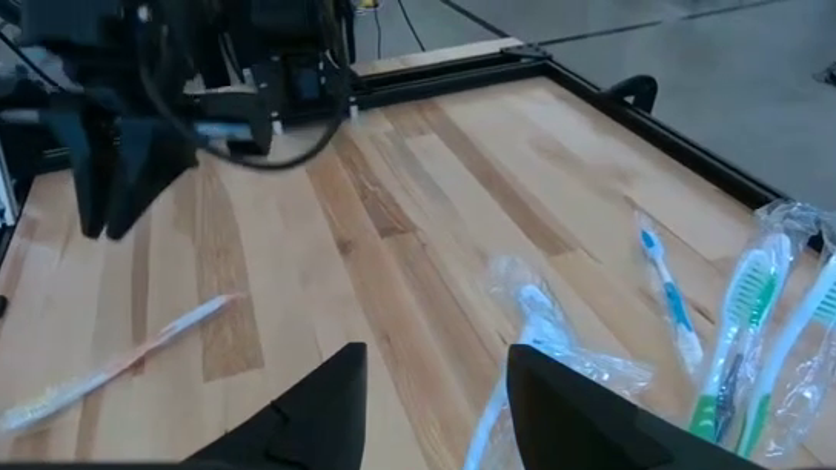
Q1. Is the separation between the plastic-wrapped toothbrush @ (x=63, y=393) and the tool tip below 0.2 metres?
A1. no

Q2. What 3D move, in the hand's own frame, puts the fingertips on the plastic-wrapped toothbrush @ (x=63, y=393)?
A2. 0.255 metres left, 0.155 metres down, 0.220 metres forward

